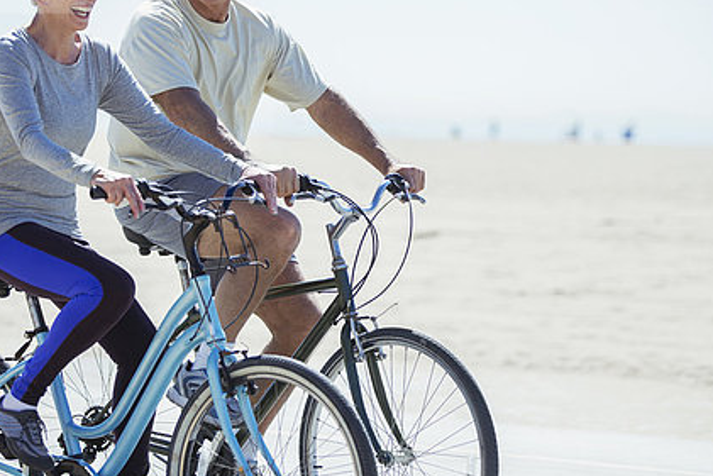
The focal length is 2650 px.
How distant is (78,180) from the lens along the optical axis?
281 inches

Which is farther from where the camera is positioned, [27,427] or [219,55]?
[219,55]

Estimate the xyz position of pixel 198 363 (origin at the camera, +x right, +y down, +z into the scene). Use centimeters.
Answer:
(-48, 38, 806)

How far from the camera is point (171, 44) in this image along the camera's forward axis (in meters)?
8.75

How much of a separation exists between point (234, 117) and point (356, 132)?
1.46ft

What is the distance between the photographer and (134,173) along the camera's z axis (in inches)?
359

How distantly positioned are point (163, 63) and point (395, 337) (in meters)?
1.35

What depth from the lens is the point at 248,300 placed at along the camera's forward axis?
27.9ft

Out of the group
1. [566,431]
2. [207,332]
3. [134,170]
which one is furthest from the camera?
[566,431]

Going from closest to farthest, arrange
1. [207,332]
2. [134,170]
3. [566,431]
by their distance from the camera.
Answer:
[207,332]
[134,170]
[566,431]

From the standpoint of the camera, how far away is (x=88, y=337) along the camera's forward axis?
24.7 feet

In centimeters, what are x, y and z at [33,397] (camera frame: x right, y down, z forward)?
(-93, 46, 764)

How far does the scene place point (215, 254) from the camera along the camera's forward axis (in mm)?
8930

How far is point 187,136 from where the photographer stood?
799 cm

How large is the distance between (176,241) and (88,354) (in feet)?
26.1

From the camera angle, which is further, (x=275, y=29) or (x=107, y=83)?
(x=275, y=29)

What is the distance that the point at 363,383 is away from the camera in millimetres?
8147

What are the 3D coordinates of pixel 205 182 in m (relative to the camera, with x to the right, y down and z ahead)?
(-0.51, -0.19, 8.99)

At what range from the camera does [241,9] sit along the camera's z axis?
371 inches

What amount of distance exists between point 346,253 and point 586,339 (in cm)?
1210

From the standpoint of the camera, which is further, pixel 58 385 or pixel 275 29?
pixel 275 29

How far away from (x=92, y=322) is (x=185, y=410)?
0.40m

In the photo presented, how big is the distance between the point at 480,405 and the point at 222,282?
4.52 feet
